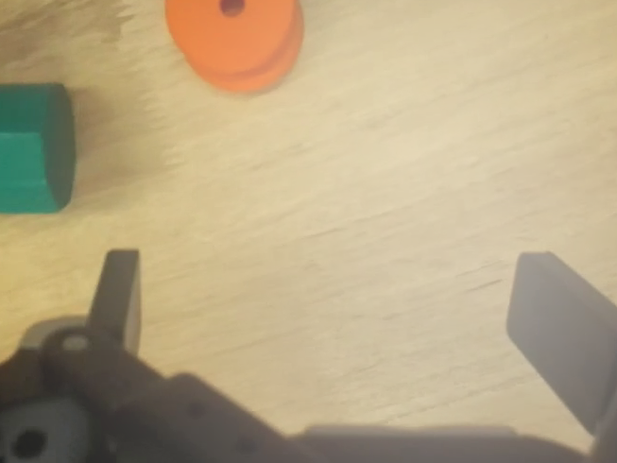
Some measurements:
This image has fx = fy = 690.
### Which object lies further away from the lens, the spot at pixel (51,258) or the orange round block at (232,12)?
spot at pixel (51,258)

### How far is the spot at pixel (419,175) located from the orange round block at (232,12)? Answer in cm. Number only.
8.0

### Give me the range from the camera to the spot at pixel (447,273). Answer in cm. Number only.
24.0

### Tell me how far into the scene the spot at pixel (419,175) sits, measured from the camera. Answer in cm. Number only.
22.9

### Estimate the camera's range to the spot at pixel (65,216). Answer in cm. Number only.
22.3

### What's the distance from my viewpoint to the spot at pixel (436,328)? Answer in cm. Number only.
24.5

